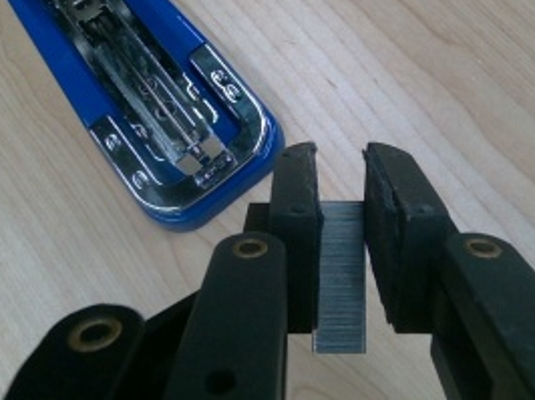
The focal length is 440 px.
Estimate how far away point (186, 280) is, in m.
0.155
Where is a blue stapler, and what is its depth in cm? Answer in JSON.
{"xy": [186, 131], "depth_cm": 14.7}
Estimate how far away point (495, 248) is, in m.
0.073
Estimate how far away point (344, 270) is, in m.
0.094
